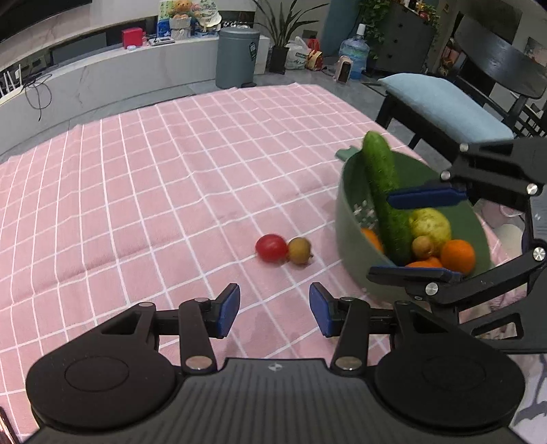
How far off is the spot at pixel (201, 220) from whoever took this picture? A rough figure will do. The camera is 11 inches from the spot at pixel (201, 220).
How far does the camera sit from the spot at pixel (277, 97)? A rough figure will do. It's roughly 20 inches from the lens.
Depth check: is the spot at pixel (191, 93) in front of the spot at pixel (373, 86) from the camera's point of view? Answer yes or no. yes
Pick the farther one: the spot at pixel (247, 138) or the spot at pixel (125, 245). The spot at pixel (247, 138) is further away.
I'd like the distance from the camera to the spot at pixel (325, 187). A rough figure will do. Its depth is about 13 inches.
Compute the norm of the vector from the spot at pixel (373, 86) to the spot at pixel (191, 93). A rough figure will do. That's roughly 67 inches.
